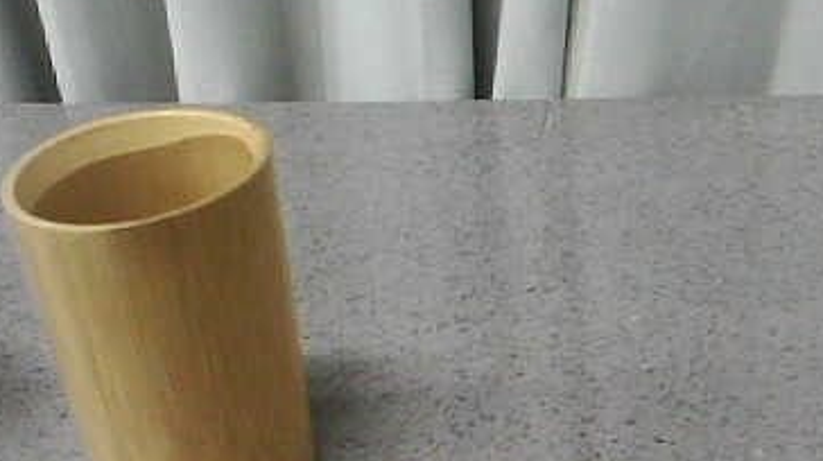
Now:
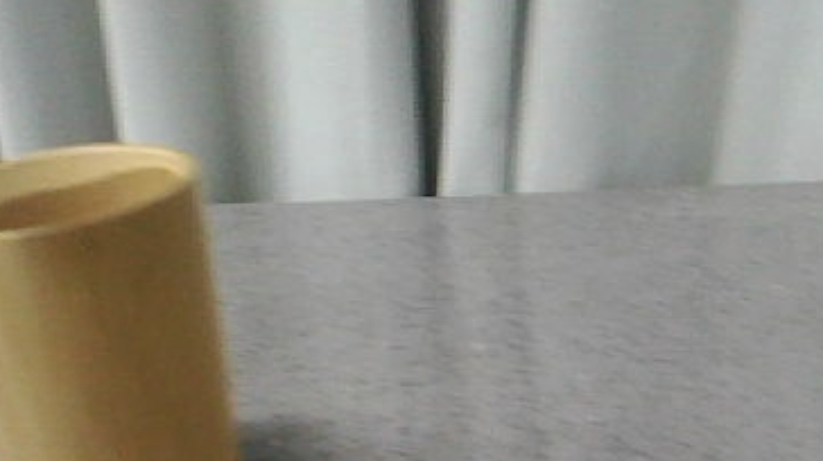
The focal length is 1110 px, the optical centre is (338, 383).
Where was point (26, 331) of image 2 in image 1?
[124, 317]
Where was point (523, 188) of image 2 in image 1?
[578, 93]
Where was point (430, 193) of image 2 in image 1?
[484, 94]
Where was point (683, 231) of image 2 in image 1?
[740, 151]
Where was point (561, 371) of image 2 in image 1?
[614, 311]
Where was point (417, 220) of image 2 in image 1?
[470, 128]
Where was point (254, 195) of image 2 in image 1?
[305, 92]
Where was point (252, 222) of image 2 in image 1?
[304, 126]
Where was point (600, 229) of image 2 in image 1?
[656, 145]
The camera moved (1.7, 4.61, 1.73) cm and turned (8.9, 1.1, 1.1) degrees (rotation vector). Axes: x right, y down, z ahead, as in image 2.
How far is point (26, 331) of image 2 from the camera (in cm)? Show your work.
Match in image 1: (124, 317)
Lens distortion: small
Corrected for the turn = (124, 317) rotated by (-8.9, -1.1, -1.1) degrees = (101, 494)
Disparity in y = 494 - 331 = 163 px
Pixels from centre = 494 - 383 = 111 px
Depth = (focal length × move down - pixels from centre × move ahead) / disparity = (1110 × 4.61 - 111 × 1.73) / 163 = (5117.1 - 192.03) / 163 = 4925.07 / 163 = 30.2 cm
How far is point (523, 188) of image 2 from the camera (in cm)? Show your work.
Match in image 1: (578, 93)
Lens distortion: small
Corrected for the turn = (578, 93) rotated by (-8.9, -1.1, -1.1) degrees = (546, 268)
Disparity in y = 268 - 188 = 80 px
Pixels from centre = 268 - 383 = -115 px
Depth = (focal length × move down - pixels from centre × move ahead) / disparity = (1110 × 4.61 - (-115) × 1.73) / 80 = (5117.1 - (-198.95)) / 80 = 5316.05 / 80 = 66.5 cm
